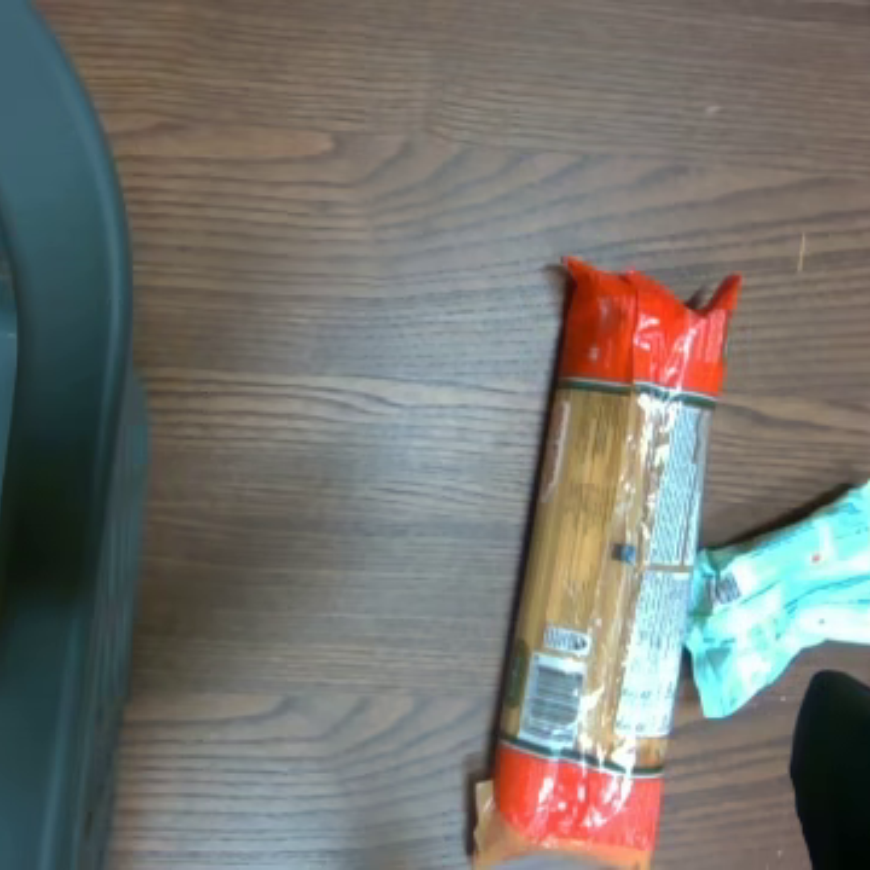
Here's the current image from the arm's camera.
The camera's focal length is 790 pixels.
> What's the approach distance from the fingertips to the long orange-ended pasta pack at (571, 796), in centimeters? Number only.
19.3
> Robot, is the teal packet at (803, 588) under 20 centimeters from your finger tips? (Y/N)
N
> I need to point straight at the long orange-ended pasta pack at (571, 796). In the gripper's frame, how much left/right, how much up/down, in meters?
right 0.099, then down 0.250
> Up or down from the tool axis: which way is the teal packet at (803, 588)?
down
